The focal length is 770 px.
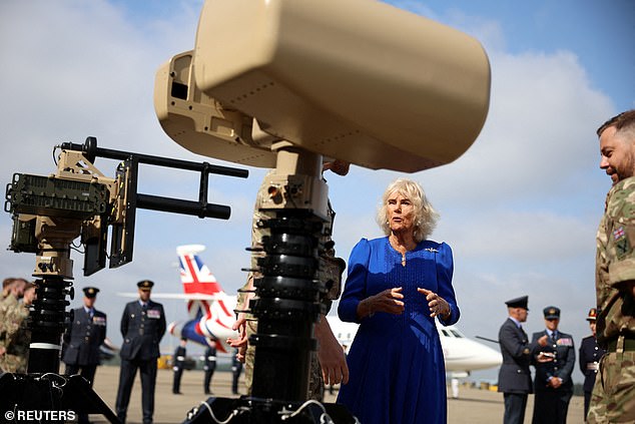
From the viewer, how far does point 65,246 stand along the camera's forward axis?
4902 millimetres

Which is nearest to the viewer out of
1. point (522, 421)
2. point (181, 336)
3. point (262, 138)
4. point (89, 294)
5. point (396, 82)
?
point (396, 82)

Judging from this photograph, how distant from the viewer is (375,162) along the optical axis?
2510 millimetres

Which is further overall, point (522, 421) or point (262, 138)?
point (522, 421)

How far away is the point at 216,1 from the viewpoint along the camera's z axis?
2.27 meters

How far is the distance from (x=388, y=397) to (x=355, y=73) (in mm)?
2115

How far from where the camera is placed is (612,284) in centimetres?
239

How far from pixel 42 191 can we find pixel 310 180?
264cm

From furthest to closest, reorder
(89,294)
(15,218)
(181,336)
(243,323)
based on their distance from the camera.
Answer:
(181,336) > (89,294) > (15,218) > (243,323)

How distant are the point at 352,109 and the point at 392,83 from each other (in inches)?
5.1

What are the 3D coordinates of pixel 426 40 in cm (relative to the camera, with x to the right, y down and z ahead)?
(31, -48, 218)

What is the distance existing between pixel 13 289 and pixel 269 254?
840 centimetres

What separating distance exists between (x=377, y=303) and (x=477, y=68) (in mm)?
1575

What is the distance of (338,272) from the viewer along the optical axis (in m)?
3.66

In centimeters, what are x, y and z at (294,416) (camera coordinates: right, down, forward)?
(-6, 57, 216)

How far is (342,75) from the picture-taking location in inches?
81.5

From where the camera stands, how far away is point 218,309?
3169cm

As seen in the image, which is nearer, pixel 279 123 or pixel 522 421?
pixel 279 123

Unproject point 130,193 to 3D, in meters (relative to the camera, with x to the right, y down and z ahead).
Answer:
(-1.05, -0.10, 4.33)

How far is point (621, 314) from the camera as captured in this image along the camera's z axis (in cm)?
248

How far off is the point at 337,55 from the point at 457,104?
393mm

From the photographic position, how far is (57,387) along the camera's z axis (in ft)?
14.1

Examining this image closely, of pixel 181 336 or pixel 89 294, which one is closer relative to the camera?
pixel 89 294
